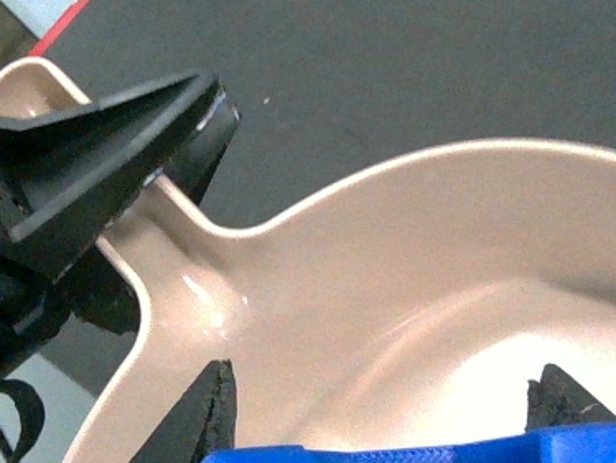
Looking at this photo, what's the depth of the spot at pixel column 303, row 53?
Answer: 0.571 m
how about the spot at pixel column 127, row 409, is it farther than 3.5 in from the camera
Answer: Yes
